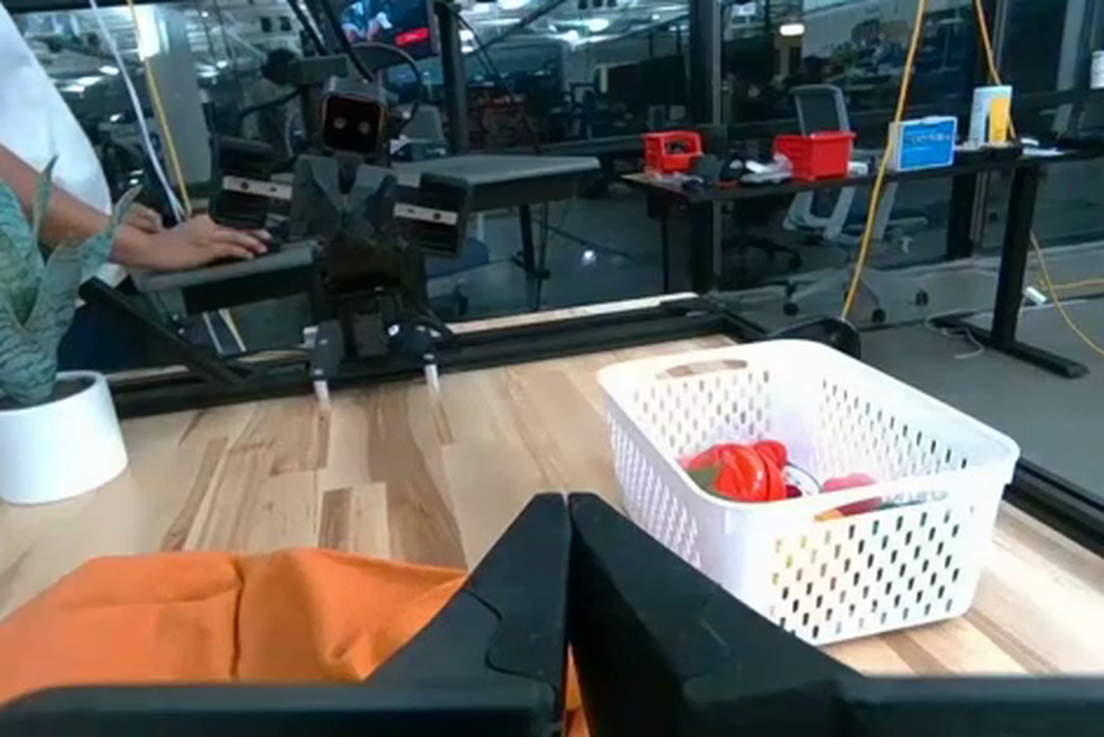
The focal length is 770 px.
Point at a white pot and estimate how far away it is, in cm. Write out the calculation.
Location: (52, 443)
Endpoints: (39, 405), (64, 497)
Size in pixels = √((64 − 39)² + (497 − 405)²) = 95 px
Real size ≈ 7.3 cm
Distance = focal length × real size / size in pixels = 770 × 7.3 / 95 = 59.2 cm
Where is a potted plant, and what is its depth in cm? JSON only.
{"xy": [1, 300], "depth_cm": 51.6}
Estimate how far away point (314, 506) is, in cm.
51.9
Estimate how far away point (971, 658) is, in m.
0.329
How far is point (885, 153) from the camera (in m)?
2.345
